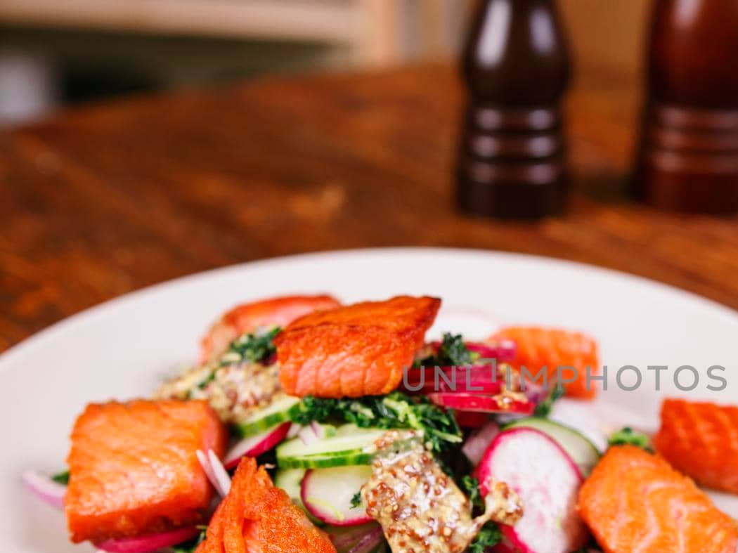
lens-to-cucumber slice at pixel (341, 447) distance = 44 cm
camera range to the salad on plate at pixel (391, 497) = 42 cm
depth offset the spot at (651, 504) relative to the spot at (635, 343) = -12 cm
